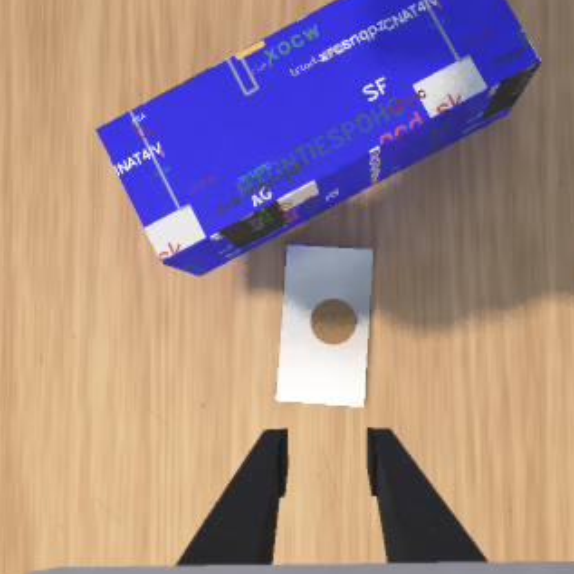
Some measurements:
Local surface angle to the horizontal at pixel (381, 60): 0 degrees
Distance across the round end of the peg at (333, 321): 20 mm
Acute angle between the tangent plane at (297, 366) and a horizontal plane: 0 degrees
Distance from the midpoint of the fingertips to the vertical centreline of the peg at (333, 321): 34 mm
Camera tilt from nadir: 9 degrees
